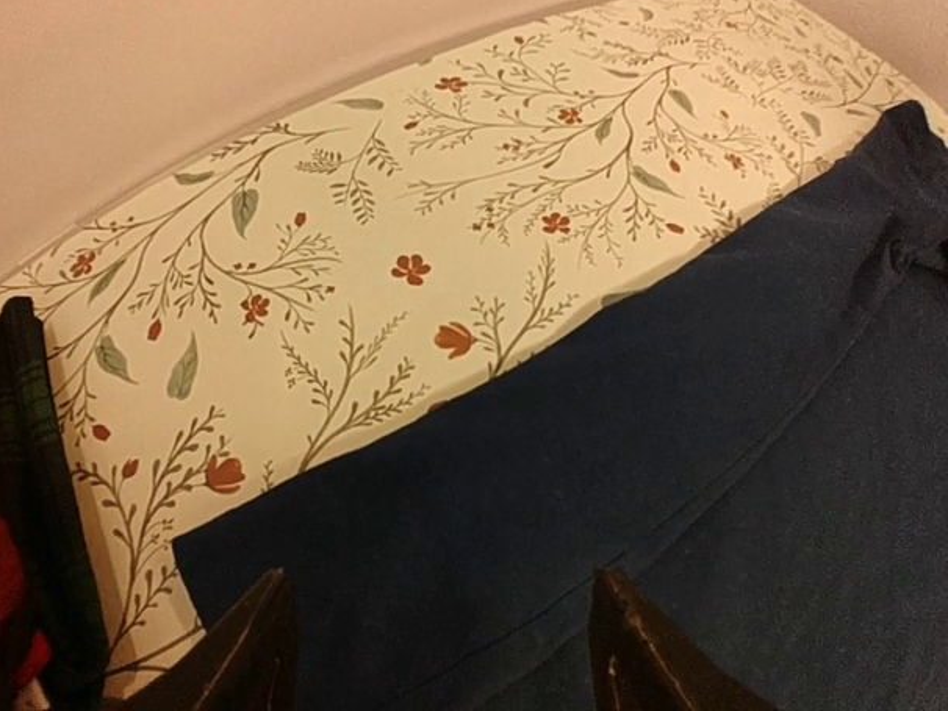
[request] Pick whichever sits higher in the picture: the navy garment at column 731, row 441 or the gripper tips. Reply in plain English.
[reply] In the picture, the navy garment at column 731, row 441 appears higher than the gripper tips.
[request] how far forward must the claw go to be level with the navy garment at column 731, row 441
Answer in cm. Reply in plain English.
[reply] The along-axis distance from the fingertips to the navy garment at column 731, row 441 works out to 9.1 centimeters.
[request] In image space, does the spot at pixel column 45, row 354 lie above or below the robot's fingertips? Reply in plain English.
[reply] In the 2D image, the spot at pixel column 45, row 354 is above the robot's fingertips.
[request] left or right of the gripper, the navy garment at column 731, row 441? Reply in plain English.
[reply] Measured against the claw, the navy garment at column 731, row 441 lies right.
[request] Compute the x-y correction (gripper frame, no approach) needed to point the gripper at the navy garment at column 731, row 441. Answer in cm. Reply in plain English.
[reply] The sideways and vertical offset from the gripper's axis to the navy garment at column 731, row 441 is 11.6 centimeters right and 3.6 centimeters down.
